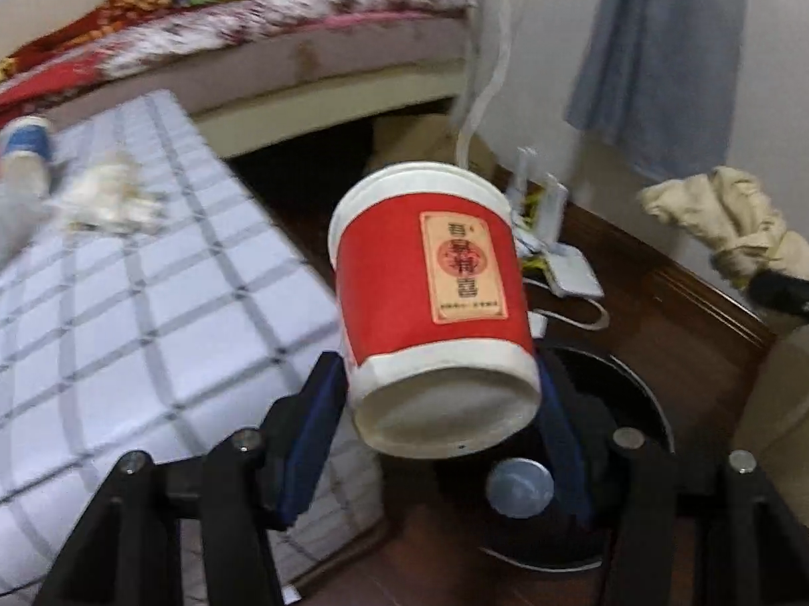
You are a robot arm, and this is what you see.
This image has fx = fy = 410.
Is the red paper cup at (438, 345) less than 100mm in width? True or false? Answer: true
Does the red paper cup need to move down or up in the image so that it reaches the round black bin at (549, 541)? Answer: down
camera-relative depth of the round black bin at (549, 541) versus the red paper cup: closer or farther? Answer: farther
